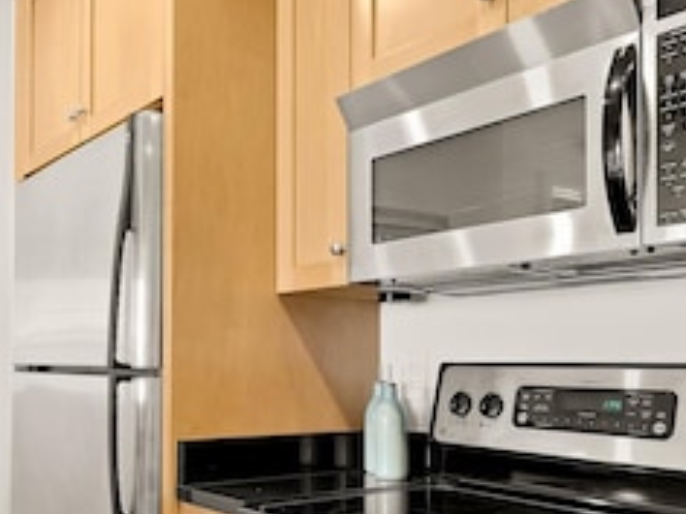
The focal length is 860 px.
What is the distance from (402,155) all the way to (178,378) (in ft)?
2.16

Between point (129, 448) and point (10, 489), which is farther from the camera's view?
point (10, 489)

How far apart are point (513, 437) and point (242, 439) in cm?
59

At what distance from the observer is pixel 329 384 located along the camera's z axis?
2166mm

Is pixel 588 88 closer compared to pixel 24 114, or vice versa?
pixel 588 88

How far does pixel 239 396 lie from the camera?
195 centimetres

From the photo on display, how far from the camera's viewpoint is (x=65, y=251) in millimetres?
2194

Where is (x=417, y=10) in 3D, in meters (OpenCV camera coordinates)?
(0.13, -0.47, 1.79)

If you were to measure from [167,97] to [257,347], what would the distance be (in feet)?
1.99

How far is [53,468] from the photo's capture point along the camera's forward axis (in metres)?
2.15

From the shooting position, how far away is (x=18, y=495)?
235 cm

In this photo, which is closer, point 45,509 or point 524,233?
point 524,233

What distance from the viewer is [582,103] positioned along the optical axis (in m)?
1.51

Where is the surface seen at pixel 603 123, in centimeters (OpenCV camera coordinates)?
(38, -20, 146)

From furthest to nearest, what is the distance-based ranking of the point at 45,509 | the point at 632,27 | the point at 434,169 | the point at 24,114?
the point at 24,114 > the point at 45,509 > the point at 434,169 > the point at 632,27

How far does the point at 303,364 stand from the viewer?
6.91 ft

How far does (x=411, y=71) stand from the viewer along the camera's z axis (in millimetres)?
1737

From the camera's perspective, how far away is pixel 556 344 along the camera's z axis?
6.21 feet

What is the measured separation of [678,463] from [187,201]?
1087 millimetres

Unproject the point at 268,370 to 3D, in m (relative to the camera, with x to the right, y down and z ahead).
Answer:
(-0.18, 0.27, 2.02)

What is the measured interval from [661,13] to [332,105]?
0.72 m

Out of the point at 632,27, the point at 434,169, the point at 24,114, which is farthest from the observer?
the point at 24,114

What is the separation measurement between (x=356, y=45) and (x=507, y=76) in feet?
1.36
